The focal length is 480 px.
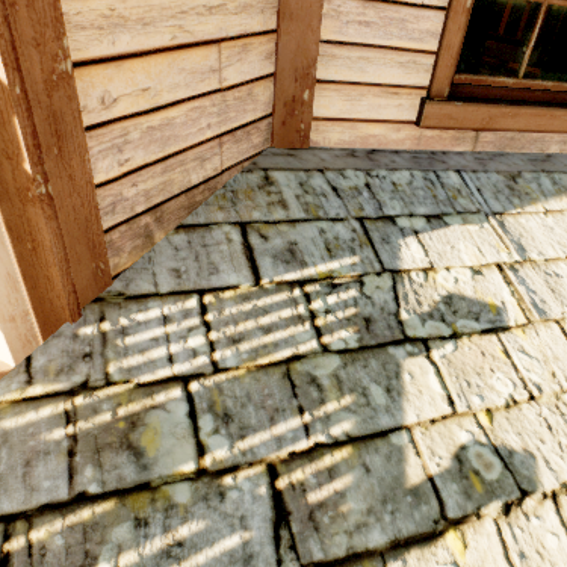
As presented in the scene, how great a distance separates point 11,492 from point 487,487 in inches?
51.4

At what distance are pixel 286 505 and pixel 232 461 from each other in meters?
0.20

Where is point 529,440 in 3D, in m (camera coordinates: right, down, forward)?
(0.84, 0.54, 1.52)

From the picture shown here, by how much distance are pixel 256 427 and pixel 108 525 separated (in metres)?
0.44

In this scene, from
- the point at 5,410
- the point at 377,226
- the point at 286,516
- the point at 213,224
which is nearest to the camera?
the point at 286,516

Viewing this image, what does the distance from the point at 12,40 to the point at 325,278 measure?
1.13 meters

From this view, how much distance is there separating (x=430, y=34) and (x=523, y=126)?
77 cm

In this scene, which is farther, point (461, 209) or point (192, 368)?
point (461, 209)

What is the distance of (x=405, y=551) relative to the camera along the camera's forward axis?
50.1 inches

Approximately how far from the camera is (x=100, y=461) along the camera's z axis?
1.35m

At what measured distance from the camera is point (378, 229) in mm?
2068

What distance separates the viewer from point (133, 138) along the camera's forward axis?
159cm

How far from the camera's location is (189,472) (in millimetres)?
1354

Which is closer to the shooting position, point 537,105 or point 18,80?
point 18,80

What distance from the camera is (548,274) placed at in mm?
2047

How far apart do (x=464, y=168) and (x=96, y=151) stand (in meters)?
1.78

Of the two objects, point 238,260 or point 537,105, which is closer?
point 238,260

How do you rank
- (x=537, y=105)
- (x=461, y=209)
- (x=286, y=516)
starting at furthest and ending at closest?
(x=537, y=105), (x=461, y=209), (x=286, y=516)

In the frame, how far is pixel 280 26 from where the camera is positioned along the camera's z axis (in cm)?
199

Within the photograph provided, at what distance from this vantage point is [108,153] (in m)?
1.53

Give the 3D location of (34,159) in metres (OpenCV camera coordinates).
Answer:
(-0.59, -0.30, 1.30)

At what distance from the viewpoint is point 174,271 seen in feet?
5.84

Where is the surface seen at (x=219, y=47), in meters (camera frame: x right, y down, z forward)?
(-0.21, -0.82, 1.78)
